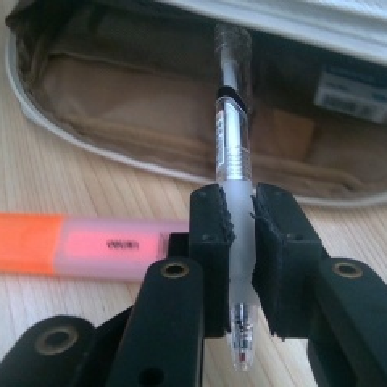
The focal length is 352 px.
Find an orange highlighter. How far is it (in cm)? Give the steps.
Pixel: (68, 245)
Endpoints: (71, 277), (74, 220)
Span in pixels = sqrt((74 - 71)**2 + (277 - 220)**2) = 57 px
Physical span ~ 2.3 cm
Distance = focal length * physical span / span in pixels = 352 * 2.3 / 57 = 14.2 cm
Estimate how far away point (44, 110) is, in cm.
18.6
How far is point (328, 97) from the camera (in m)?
0.158
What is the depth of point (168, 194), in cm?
16.2
